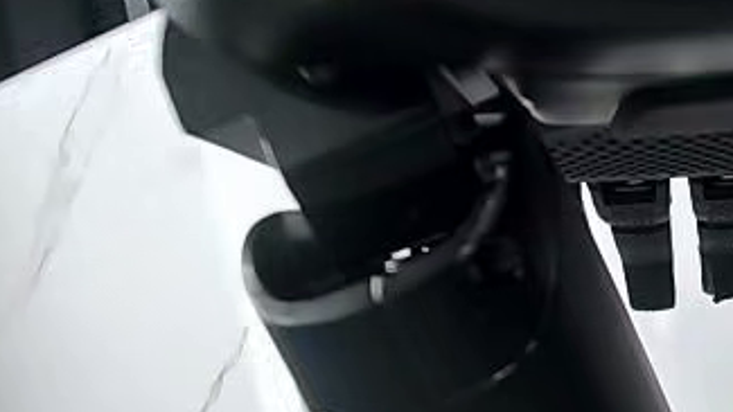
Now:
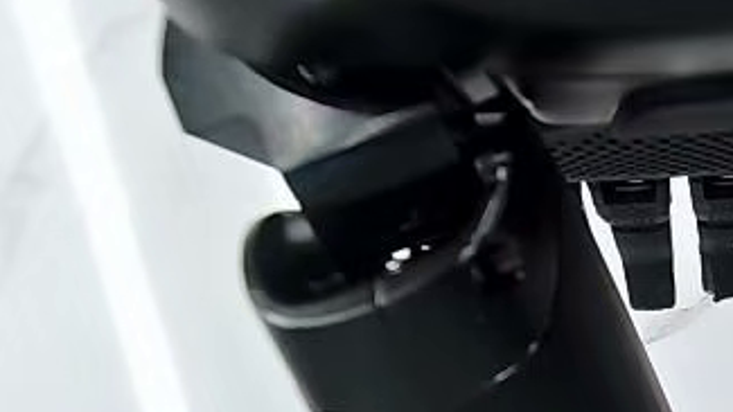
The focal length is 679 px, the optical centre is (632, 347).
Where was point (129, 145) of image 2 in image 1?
hidden
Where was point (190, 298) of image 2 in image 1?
hidden
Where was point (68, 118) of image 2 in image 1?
hidden
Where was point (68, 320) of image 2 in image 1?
hidden
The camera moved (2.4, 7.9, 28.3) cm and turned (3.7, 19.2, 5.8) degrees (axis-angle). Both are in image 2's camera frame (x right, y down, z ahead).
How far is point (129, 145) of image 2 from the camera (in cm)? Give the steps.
In image 1: hidden, so can't triangulate
Depth by eye ~ 48.8 cm
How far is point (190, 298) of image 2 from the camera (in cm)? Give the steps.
In image 1: hidden, so can't triangulate
Depth by eye ~ 49.7 cm
